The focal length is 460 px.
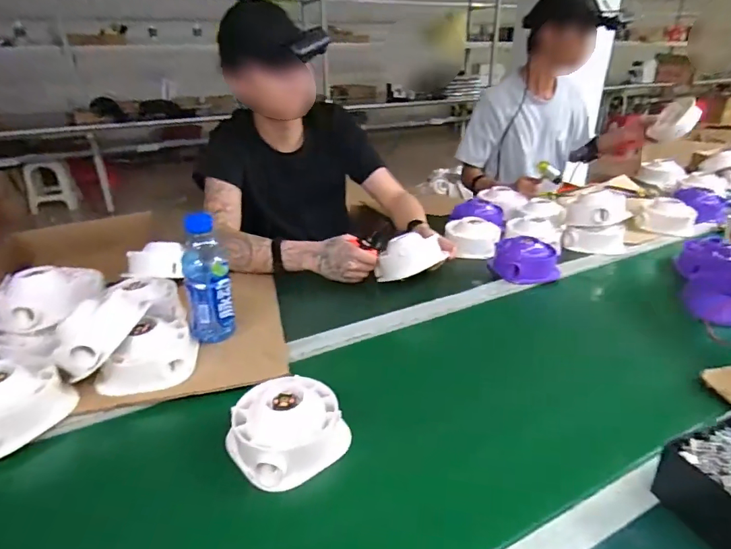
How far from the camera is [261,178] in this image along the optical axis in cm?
124.4

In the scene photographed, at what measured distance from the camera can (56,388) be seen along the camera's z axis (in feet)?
2.008

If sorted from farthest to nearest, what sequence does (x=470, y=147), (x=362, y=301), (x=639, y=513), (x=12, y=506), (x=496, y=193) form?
(x=470, y=147), (x=496, y=193), (x=362, y=301), (x=12, y=506), (x=639, y=513)

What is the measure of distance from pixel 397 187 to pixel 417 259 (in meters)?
0.356

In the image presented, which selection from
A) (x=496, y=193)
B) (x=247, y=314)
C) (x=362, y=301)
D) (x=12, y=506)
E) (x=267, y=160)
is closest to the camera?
(x=12, y=506)

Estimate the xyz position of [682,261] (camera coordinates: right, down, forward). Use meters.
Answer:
(0.725, -0.030, 1.042)

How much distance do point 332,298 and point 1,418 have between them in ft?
1.952

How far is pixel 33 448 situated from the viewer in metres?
0.602

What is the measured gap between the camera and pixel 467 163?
1.623 meters

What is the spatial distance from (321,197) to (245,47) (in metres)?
0.436

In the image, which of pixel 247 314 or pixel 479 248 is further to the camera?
pixel 479 248

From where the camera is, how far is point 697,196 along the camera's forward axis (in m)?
1.359

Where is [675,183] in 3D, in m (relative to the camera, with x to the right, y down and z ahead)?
(1.025, -0.302, 1.507)

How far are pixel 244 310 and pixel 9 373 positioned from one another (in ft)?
1.317

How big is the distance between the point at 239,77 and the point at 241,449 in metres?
0.854

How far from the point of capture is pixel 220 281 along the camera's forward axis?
72.9 cm

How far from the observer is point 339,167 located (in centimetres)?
134.7

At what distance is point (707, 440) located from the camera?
488 mm

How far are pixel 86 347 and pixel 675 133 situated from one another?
65.52 inches

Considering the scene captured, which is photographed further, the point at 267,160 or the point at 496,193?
the point at 496,193

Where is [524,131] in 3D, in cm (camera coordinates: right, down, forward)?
(54.8, -49.1, 157.9)

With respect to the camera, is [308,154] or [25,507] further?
[308,154]

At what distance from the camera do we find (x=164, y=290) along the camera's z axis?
814 mm
